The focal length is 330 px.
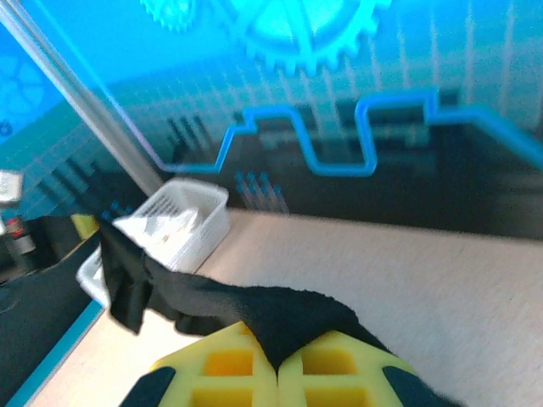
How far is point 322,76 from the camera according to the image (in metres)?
0.501

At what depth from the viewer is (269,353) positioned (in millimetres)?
68

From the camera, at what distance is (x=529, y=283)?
503 millimetres

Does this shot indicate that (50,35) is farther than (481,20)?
Yes

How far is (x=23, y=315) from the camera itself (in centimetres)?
75.4

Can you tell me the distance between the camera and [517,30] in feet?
1.163

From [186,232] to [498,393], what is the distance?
25.21 inches

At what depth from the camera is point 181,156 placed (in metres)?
0.837

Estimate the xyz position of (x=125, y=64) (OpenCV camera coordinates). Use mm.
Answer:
(-304, -295, 679)

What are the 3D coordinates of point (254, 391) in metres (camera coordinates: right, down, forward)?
(-0.003, 0.032, 0.057)

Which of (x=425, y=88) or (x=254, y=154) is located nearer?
(x=425, y=88)

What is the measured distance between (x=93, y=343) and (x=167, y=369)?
0.843m

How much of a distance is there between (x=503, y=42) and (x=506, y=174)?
7.62 inches

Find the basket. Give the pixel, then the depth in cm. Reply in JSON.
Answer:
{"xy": [204, 237], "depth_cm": 76.8}

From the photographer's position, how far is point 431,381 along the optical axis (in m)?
0.461

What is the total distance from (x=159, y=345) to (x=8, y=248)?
1.307ft

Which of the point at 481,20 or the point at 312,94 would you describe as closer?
the point at 481,20

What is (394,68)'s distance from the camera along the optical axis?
0.442 m
